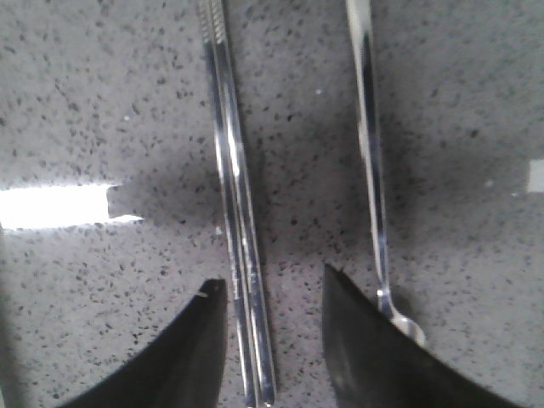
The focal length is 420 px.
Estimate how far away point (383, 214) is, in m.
0.168
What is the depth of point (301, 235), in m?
0.169
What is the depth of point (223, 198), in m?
0.160
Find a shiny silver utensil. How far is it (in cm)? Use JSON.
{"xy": [253, 337], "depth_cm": 17.6}
